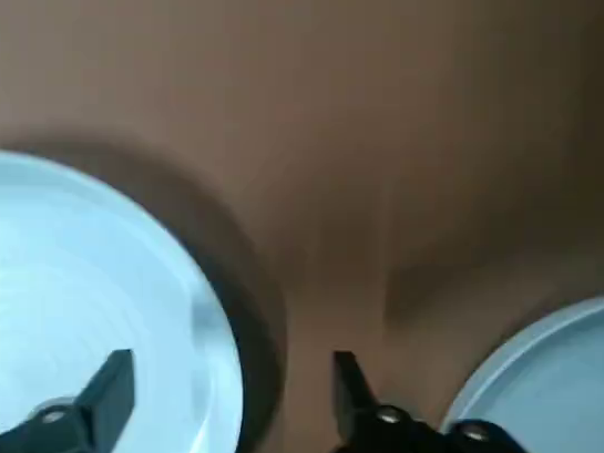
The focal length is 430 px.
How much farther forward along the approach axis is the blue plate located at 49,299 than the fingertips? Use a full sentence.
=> Counting only the direction the gripper points, the blue plate located at 49,299 is ahead of the jaw tips by 0.7 inches.
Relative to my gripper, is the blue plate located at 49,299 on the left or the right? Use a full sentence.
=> Horizontally, the blue plate located at 49,299 is offset from the gripper to the left.
